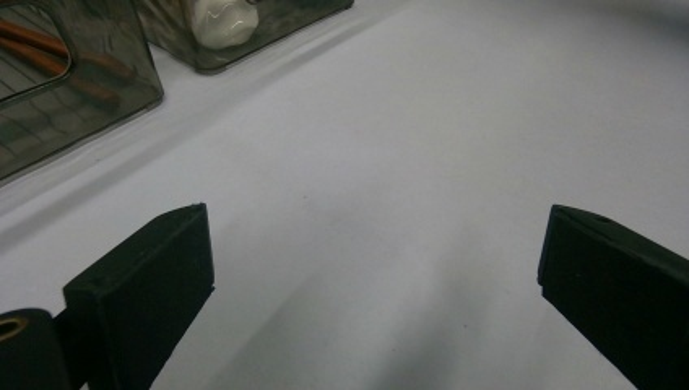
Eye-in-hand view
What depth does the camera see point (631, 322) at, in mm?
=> 63
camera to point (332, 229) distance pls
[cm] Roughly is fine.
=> 15
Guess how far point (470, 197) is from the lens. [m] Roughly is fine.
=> 0.16
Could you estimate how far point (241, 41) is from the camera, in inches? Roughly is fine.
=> 8
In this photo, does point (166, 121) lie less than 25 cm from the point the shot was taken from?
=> Yes
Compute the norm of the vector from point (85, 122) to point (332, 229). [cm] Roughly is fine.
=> 12
